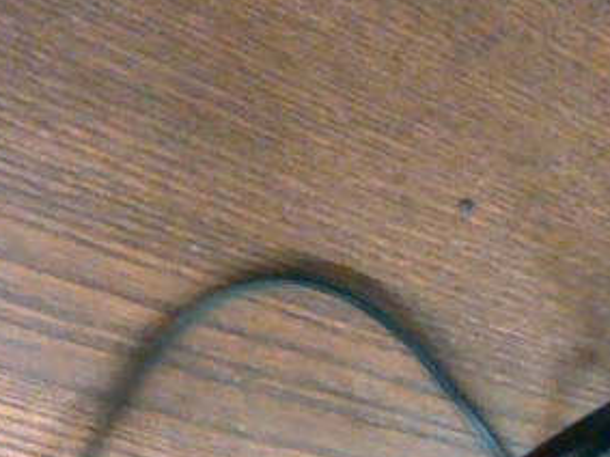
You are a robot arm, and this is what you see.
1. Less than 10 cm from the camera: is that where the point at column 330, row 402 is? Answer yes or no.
no
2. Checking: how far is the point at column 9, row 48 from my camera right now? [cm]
14.7
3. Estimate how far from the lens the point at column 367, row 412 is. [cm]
15.5
